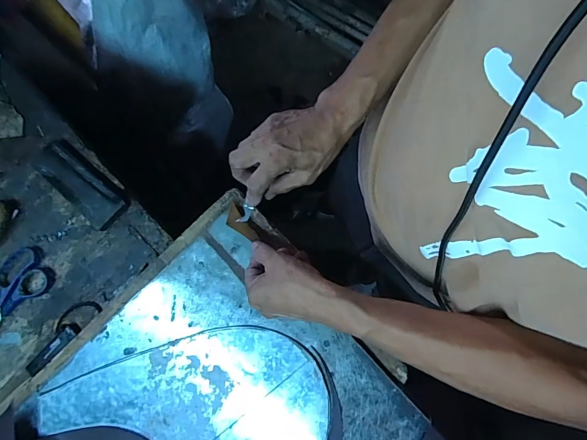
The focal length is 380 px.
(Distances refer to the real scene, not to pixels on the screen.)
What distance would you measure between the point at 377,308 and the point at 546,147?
0.629ft

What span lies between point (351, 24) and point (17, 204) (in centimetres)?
130.4

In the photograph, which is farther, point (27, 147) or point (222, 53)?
point (222, 53)

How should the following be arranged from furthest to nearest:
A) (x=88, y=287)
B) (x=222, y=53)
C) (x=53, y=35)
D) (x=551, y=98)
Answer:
(x=222, y=53) → (x=53, y=35) → (x=88, y=287) → (x=551, y=98)

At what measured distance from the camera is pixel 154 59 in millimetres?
968

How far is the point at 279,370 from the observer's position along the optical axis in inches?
17.65

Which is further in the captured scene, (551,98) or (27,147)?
(27,147)

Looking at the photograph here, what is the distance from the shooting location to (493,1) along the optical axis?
205 mm

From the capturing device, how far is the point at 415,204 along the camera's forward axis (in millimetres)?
341

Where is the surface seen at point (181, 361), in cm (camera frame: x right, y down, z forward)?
(-13.7, 17.3, 46.2)

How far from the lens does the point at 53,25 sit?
41.68 inches

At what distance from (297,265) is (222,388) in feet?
0.628

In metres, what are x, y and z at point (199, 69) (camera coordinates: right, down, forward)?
(-0.269, -0.431, 1.081)

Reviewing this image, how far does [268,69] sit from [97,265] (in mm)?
1137

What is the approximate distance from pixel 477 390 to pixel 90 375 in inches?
17.08

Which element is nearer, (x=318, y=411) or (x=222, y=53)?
(x=318, y=411)

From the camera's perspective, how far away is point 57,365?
0.476 metres

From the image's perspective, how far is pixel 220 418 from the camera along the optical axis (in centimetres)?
44.8

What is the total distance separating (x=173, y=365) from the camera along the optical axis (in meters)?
0.463

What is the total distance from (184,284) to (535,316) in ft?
1.209

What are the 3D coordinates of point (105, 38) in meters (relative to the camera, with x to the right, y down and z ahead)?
(-0.445, -0.432, 0.896)

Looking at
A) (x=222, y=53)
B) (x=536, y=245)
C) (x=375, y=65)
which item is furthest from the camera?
(x=222, y=53)

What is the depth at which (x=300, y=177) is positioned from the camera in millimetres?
433
